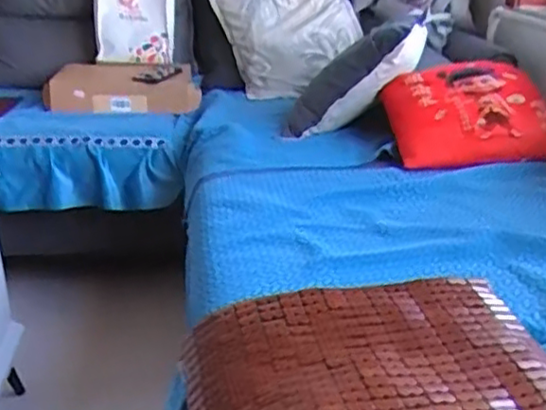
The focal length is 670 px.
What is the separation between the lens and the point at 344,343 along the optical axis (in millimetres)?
783

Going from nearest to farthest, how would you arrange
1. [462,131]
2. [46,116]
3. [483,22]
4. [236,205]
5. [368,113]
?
[236,205]
[462,131]
[368,113]
[46,116]
[483,22]

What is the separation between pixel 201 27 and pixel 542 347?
5.419 feet

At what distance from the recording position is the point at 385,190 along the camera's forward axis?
3.980 feet

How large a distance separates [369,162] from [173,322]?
2.240 ft

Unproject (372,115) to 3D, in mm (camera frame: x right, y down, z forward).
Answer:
(226, -202, 1536)

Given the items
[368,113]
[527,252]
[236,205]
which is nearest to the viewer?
[527,252]

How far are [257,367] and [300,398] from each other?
75 millimetres

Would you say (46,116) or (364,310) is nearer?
(364,310)

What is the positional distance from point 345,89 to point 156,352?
0.785 meters

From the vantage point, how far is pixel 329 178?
130.7 cm

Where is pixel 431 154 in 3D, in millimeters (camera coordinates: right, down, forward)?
(316, -100, 1344)

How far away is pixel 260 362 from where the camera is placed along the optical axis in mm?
765

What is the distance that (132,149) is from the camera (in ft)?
5.426

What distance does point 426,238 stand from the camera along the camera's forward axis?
1.037 meters

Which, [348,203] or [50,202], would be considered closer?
[348,203]

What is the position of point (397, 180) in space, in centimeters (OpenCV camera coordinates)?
(23.8, -4.7, 127.8)

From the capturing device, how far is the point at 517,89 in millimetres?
1428

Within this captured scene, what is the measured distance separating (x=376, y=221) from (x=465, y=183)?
25.5 cm

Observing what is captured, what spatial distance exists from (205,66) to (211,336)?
157.5 cm

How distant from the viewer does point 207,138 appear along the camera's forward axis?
5.211 feet

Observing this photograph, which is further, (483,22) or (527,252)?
(483,22)

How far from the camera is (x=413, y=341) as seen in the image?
0.781m
